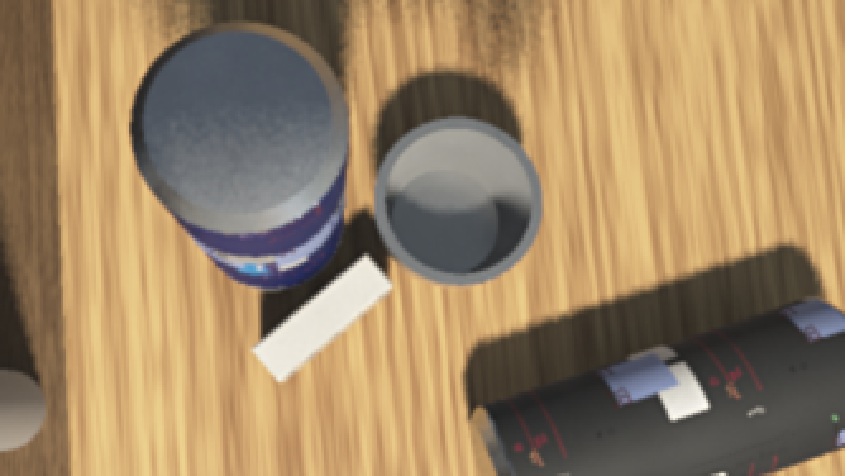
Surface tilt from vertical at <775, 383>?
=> approx. 79 deg
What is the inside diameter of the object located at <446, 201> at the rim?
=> approx. 50 mm
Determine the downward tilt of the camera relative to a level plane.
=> approx. 79 deg
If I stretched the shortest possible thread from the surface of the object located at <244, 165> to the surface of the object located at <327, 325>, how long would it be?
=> approx. 8 mm
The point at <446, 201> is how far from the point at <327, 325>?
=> approx. 73 mm
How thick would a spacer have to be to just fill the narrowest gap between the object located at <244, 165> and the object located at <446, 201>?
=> approx. 10 mm
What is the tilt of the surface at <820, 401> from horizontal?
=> approx. 11 deg
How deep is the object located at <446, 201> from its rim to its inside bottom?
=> approx. 41 mm
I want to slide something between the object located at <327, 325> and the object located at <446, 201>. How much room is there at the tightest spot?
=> approx. 6 mm
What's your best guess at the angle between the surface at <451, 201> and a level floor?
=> approx. 0 deg
